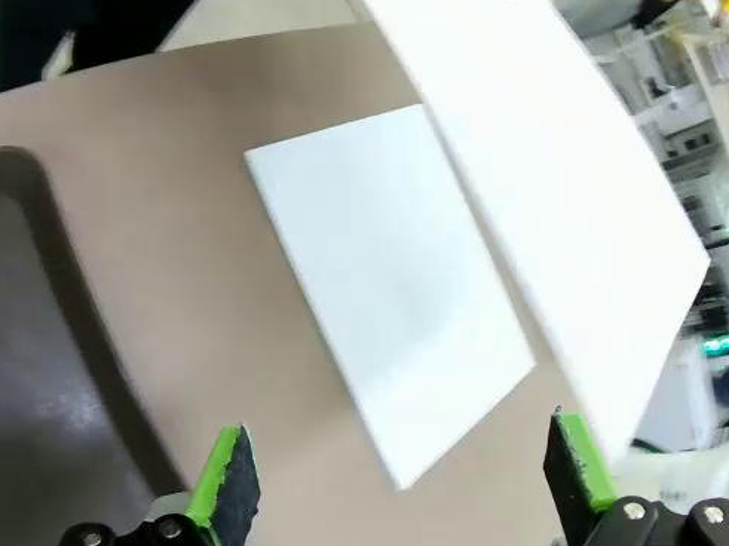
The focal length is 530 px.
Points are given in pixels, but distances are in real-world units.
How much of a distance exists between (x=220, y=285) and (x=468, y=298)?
0.252 metres

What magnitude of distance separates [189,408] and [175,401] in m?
0.010

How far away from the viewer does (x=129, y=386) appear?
0.964 ft

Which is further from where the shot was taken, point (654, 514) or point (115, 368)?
point (115, 368)

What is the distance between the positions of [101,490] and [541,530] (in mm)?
456

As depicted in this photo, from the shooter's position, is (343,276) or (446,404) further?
(446,404)

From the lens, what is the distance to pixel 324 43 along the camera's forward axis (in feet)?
1.535

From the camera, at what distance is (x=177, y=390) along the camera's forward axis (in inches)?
12.85

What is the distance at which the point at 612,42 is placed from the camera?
11.266 feet

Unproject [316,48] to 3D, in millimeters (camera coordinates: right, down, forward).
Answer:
(-45, -207, 461)

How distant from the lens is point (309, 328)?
397 millimetres

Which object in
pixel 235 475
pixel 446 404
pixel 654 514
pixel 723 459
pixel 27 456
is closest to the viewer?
pixel 654 514

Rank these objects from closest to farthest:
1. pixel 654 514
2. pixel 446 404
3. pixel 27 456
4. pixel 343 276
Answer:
pixel 654 514 < pixel 27 456 < pixel 343 276 < pixel 446 404

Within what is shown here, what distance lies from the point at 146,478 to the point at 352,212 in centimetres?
26.4

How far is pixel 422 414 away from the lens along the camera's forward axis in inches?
17.66

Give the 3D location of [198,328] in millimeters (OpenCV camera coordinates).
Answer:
(-111, 37, 344)

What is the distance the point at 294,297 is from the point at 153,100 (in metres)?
0.180

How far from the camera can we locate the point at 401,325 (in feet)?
1.486

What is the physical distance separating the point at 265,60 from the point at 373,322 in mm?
239

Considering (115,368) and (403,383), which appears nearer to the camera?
(115,368)

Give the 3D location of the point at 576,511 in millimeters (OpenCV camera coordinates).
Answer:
(47, 53, 105)

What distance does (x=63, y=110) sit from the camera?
12.27 inches

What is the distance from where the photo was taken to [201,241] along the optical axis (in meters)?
0.359
